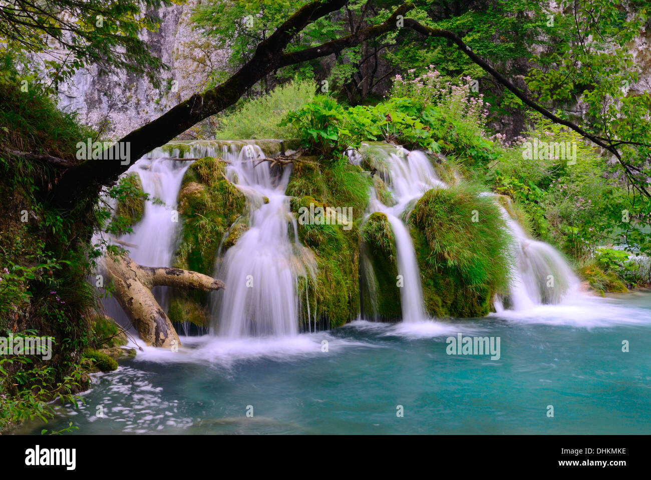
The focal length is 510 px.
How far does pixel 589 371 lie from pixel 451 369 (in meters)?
1.65

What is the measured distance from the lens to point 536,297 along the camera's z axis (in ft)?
31.8

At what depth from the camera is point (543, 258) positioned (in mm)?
9891

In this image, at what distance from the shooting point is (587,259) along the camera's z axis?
40.1 feet

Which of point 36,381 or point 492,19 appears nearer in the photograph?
point 36,381

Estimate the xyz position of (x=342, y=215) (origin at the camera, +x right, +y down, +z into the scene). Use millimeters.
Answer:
(289, -427, 8797)

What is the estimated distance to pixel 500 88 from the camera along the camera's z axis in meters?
24.4

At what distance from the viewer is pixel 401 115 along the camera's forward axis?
10.4 m

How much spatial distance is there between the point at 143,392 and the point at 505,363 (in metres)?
4.31

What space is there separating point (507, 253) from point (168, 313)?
19.1 ft

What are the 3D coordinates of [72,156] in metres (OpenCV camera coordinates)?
(-2.44, -0.81, 4.92)

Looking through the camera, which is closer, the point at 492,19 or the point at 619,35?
the point at 619,35

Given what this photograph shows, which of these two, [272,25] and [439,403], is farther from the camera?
[272,25]

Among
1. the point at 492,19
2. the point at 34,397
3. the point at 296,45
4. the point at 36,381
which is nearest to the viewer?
the point at 34,397

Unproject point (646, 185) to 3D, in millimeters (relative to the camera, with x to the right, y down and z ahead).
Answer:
(3345, -571, 5316)

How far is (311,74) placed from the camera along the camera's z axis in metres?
21.2

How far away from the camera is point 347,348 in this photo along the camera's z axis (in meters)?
7.06

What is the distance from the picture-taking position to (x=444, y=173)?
11.2 m

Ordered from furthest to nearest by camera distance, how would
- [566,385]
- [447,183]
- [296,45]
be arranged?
[296,45], [447,183], [566,385]

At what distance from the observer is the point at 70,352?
15.6 feet

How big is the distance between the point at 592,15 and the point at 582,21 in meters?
0.15

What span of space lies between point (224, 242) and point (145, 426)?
389 centimetres
